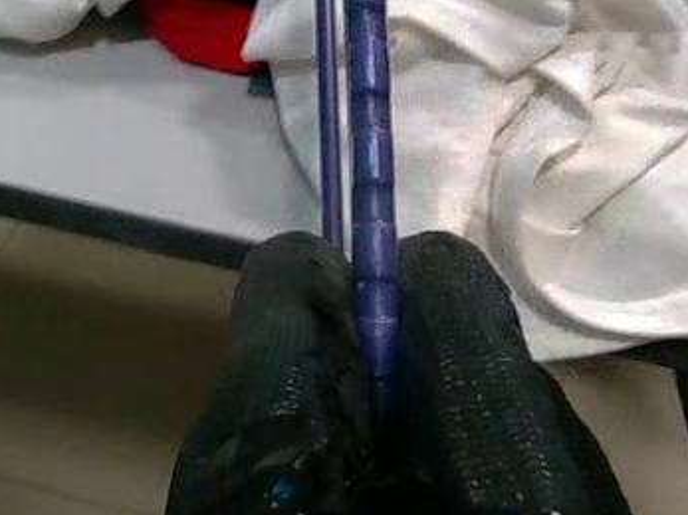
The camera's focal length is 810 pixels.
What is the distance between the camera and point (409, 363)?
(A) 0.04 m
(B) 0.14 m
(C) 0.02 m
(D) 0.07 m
D
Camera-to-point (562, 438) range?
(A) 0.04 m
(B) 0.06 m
B
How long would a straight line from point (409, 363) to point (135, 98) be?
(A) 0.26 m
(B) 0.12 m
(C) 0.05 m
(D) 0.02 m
A
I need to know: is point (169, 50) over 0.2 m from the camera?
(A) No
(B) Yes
B
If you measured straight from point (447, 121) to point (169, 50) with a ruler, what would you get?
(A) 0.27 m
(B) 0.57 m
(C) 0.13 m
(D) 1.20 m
C
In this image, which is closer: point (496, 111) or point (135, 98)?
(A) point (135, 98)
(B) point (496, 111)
B
